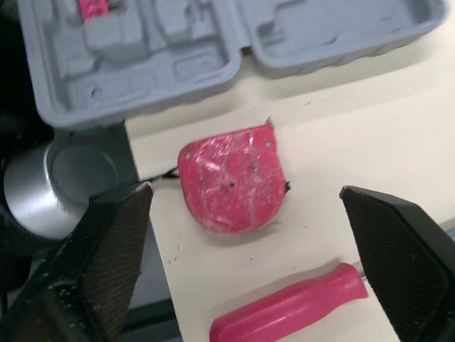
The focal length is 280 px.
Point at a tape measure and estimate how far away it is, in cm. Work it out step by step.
Position in the image: (231, 178)
Opposite edges: (183, 196), (282, 169)
Size in the image = sqrt((282 - 183)^2 + (196 - 169)^2) = 103 px
Actual size ≈ 5.5 cm
Distance from the camera = focal length * actual size / size in the image = 280 * 5.5 / 103 = 15.0 cm
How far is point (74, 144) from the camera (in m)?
0.239
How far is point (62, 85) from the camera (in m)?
0.155
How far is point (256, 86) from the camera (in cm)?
17.1
